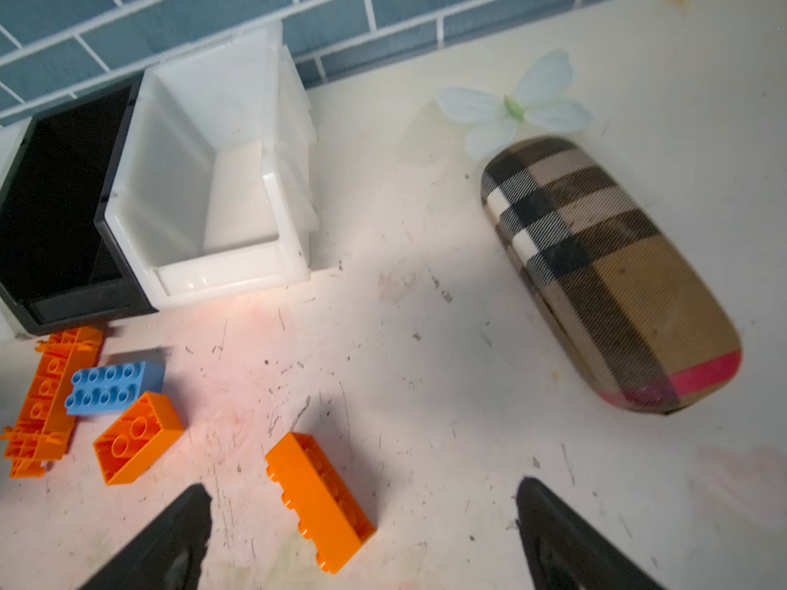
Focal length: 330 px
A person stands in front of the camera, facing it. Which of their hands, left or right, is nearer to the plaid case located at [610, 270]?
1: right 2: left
2: left
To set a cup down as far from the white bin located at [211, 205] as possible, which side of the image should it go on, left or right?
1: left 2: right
2: right
